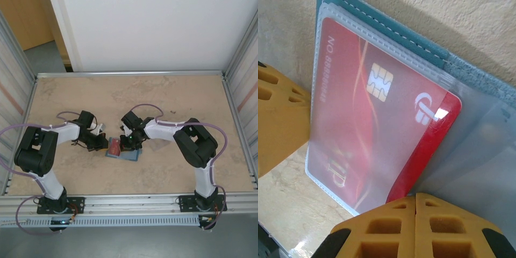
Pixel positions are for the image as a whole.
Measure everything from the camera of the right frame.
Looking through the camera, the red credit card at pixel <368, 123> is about 8.1 centimetres away.
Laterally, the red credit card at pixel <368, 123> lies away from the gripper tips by 1.9 centimetres to the left.
